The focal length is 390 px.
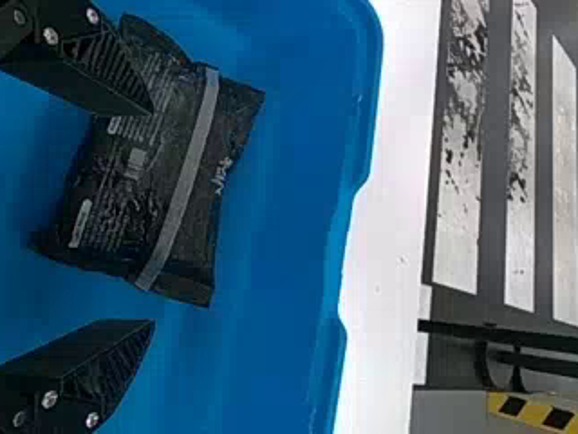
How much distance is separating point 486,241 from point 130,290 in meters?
2.200

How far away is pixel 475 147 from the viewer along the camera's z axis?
2102 millimetres

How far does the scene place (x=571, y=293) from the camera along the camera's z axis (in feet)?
9.335

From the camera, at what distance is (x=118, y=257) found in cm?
18.7

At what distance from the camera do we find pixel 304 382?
8.10 inches

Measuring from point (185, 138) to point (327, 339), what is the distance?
13.0 centimetres

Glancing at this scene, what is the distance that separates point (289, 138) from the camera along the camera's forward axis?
0.269 metres

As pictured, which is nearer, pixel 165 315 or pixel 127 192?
pixel 127 192

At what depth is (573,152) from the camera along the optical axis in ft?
10.334

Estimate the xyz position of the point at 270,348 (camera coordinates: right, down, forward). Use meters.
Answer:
(-0.011, 0.075, 0.225)

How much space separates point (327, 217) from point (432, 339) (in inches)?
67.20

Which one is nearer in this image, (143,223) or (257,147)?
(143,223)

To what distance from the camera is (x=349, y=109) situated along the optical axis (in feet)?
0.812

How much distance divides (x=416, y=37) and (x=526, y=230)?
95.87 inches

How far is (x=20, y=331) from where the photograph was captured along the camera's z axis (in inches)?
7.29

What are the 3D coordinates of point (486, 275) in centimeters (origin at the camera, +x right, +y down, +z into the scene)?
(104.8, 31.1, 205.9)

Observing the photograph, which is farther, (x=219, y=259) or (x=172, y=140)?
(x=219, y=259)

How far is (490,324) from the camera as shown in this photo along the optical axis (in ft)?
6.707

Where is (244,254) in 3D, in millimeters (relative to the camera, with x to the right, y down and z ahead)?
(-29, 24, 257)

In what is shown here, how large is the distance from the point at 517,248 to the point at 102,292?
257.5 centimetres

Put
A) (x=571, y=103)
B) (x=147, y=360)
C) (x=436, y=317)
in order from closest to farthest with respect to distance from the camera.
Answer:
(x=147, y=360) → (x=436, y=317) → (x=571, y=103)

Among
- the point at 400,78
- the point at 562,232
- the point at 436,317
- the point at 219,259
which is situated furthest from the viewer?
the point at 562,232

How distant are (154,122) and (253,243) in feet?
0.329
